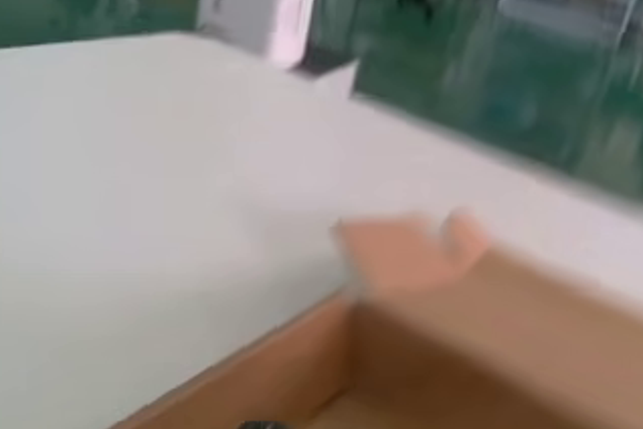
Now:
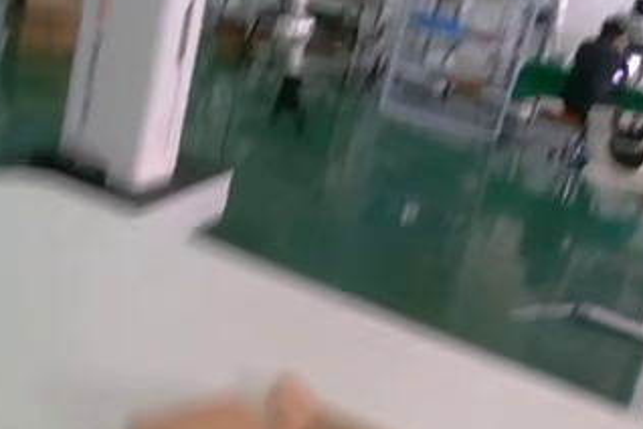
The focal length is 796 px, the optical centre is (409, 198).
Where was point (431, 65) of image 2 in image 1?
out of view
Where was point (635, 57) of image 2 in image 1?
out of view
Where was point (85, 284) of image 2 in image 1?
[257, 126]
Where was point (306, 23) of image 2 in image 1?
out of view
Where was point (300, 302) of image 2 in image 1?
[458, 156]
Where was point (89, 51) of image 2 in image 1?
out of view
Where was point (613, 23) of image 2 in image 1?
out of view
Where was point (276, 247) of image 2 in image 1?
hidden
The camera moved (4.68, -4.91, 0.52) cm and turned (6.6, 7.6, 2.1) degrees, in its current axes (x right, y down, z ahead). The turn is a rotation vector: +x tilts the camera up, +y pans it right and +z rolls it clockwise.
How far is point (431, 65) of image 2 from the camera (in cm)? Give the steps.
Match in image 1: out of view, so can't triangulate
Depth: about 620.1 cm
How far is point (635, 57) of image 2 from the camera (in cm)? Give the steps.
Match in image 1: out of view, so can't triangulate
Depth: about 604.0 cm
